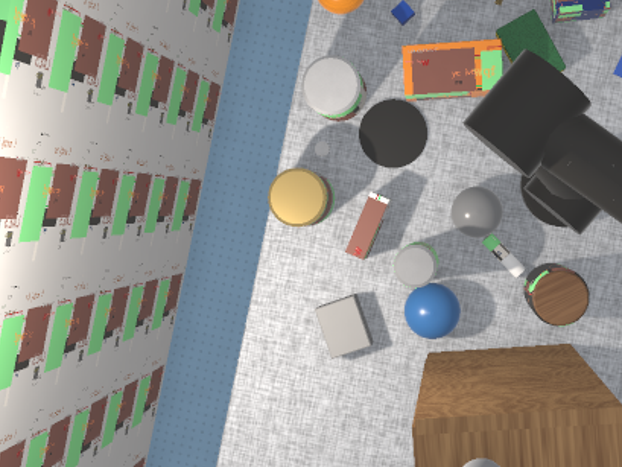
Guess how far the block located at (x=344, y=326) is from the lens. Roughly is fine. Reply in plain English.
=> Its depth is about 1.5 metres.
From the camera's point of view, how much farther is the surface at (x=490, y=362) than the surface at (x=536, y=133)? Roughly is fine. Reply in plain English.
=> About 0.3 metres further away.
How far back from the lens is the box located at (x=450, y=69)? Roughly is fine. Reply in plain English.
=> Roughly 1.5 metres.
